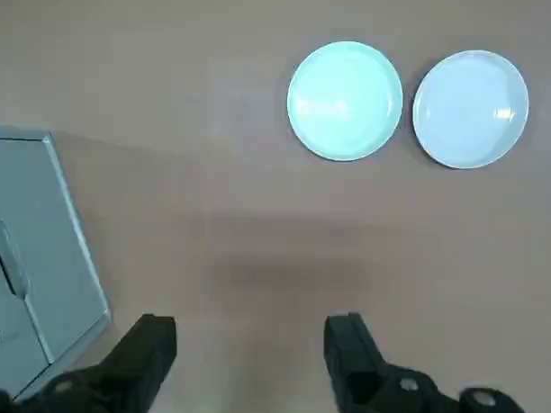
Prompt: Which is farther out, the spot at pixel (105,341) or the spot at pixel (69,5)?
Options: the spot at pixel (69,5) | the spot at pixel (105,341)
Response: the spot at pixel (105,341)

Prompt: How much distance lies between the spot at pixel (504,186) and the spot at pixel (264,223), point to point?
Options: 866 millimetres | 419 millimetres
Response: 419 millimetres

Prompt: depth of the spot at pixel (176,311)
Options: 1064 millimetres | 632 millimetres | 375 millimetres
Response: 632 millimetres

Prompt: Depth reading at the spot at pixel (287,34)?
Options: 561 millimetres | 383 millimetres
Response: 561 millimetres

Prompt: What is the distance between the camera and the spot at pixel (264,223)?
Options: 986 millimetres | 606 millimetres
Response: 606 millimetres

Prompt: What's the straight distance from the spot at pixel (422,362) over to the spot at pixel (69,5)?
Options: 864 millimetres | 587 millimetres
Response: 864 millimetres

